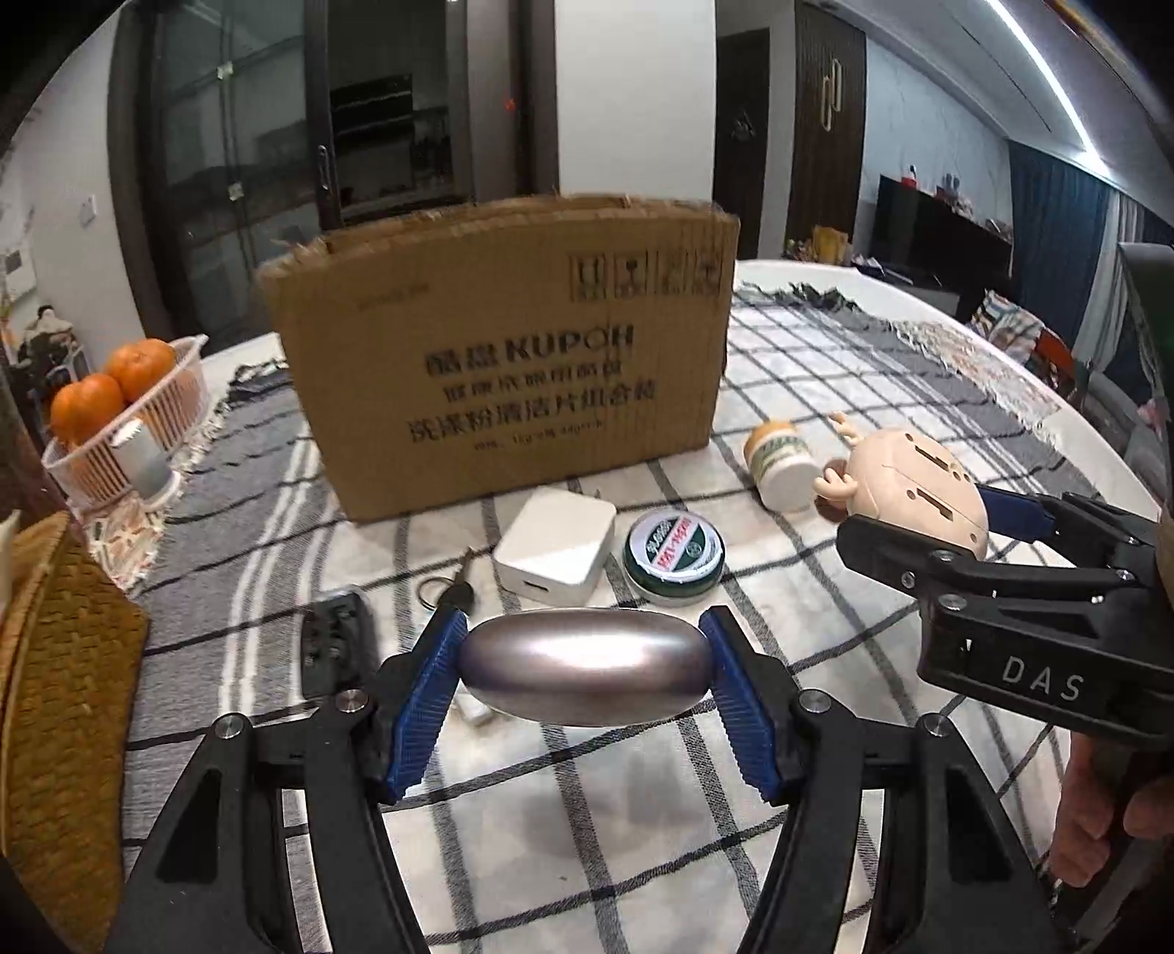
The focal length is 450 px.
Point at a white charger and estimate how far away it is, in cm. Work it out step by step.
Location: (552, 551)
Opposite edges: (508, 529), (603, 562)
Apparent size = sqrt((603 - 508)^2 + (562 - 529)^2) = 101 px
Actual size: about 4.7 cm
Depth = focal length * actual size / apparent size = 450 * 4.7 / 101 = 20.9 cm
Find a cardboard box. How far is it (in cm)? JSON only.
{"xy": [467, 352], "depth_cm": 19.1}
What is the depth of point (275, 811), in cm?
5.3
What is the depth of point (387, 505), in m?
0.235
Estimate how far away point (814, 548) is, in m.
0.225
